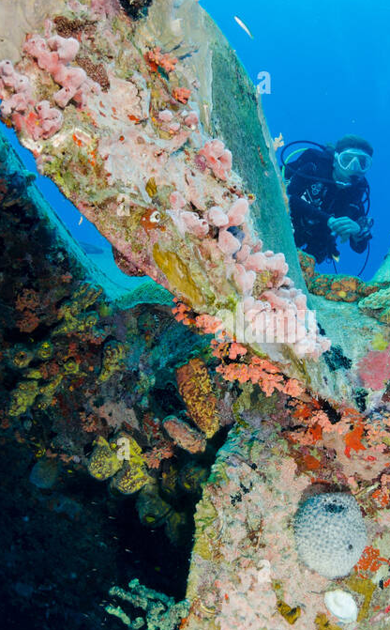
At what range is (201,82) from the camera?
3326 mm

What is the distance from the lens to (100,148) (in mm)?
2702

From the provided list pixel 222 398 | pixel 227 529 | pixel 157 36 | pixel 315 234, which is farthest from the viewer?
pixel 315 234

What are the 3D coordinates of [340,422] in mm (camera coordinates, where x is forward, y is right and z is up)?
(3904, 964, -707)

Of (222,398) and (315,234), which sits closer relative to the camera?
(222,398)

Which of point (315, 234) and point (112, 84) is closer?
point (112, 84)

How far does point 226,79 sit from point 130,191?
58.1 inches

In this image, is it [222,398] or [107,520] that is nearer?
[222,398]

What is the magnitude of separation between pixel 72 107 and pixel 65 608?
5.54 metres

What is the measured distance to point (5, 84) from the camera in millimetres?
2551

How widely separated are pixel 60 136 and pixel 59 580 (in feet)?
16.8

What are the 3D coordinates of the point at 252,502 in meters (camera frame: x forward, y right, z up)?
(3.93, 0.38, -1.24)

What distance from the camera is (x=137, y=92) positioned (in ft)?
9.41

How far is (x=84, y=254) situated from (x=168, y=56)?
336 cm

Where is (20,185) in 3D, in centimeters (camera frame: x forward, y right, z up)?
(516, -135, 100)

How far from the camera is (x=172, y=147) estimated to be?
2.88 meters

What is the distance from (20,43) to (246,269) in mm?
1275

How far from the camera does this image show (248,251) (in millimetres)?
2897

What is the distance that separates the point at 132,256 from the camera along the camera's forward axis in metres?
2.73

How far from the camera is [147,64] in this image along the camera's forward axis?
2.96 meters

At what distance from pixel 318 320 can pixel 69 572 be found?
3808mm

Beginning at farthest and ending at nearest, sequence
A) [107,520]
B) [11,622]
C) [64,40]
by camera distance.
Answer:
[11,622] > [107,520] > [64,40]

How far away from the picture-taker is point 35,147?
263 centimetres
